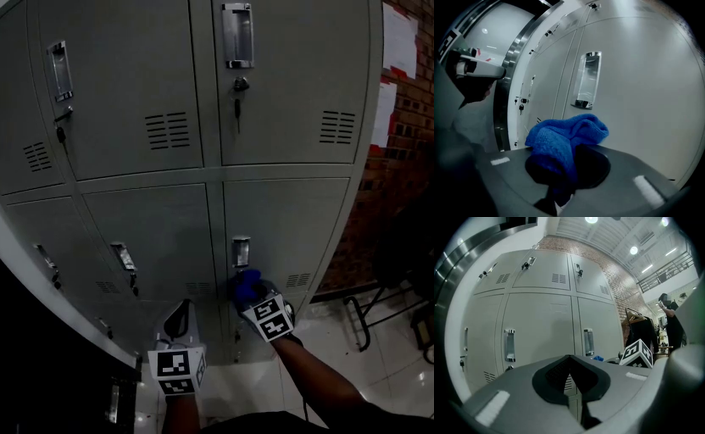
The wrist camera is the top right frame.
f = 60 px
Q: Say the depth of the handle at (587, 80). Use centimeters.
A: 9.8 cm
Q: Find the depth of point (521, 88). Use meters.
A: 0.475 m
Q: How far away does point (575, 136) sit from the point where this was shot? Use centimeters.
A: 9.0 cm
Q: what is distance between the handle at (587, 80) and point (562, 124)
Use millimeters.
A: 81 mm
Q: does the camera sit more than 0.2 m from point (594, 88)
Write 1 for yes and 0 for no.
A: 0
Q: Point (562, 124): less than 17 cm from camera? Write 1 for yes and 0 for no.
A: 1
